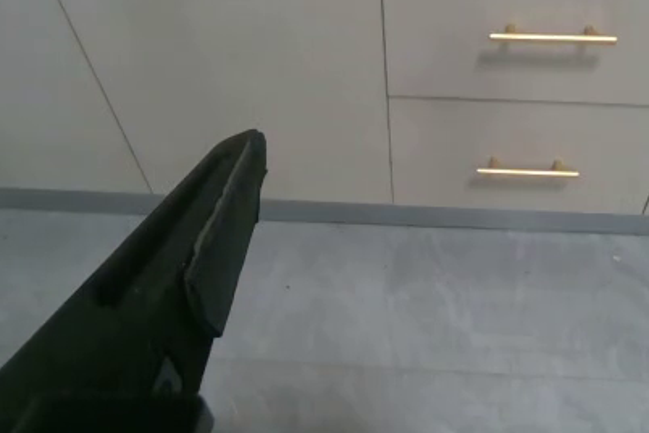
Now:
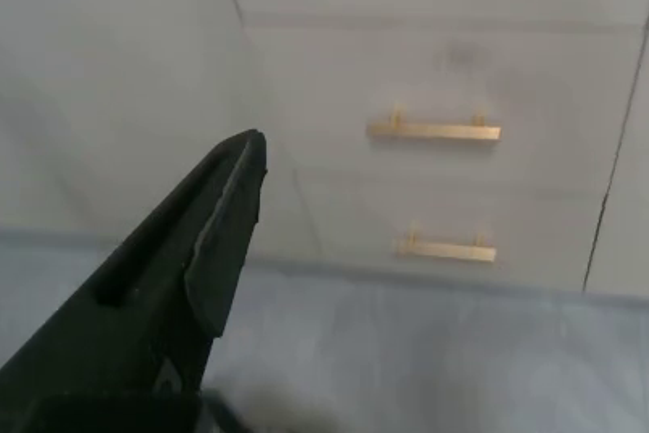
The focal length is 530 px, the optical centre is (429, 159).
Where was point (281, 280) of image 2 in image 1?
[339, 230]
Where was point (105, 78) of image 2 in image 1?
out of view
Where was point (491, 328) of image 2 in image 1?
[556, 257]
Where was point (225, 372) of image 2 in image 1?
[302, 316]
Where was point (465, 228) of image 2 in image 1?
[547, 152]
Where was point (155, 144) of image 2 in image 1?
[247, 74]
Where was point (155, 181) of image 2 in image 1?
[233, 119]
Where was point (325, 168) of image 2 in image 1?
[424, 93]
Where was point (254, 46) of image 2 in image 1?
out of view
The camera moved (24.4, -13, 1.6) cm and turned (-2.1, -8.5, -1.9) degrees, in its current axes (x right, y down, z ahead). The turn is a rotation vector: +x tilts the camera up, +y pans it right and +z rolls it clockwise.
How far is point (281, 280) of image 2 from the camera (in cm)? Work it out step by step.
Same point in image 1: (339, 230)
Lens distortion: small
With the camera's turn undone = (339, 230) rotated by (2.1, 8.5, 1.9) degrees = (417, 208)
Parallax in x = 417 - 281 = 136 px
Pixels from centre = 417 - 429 = -12 px
Depth = (focal length * move right - pixels from centre * move ahead) / parallax = (530 * 24.4 - (-12) * 1.6) / 136 = (12932 - (-19.2)) / 136 = 12951.2 / 136 = 95.2 cm
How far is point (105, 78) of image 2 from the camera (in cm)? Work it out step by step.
Same point in image 1: out of view, so can't triangulate
Depth by eye: about 65.3 cm
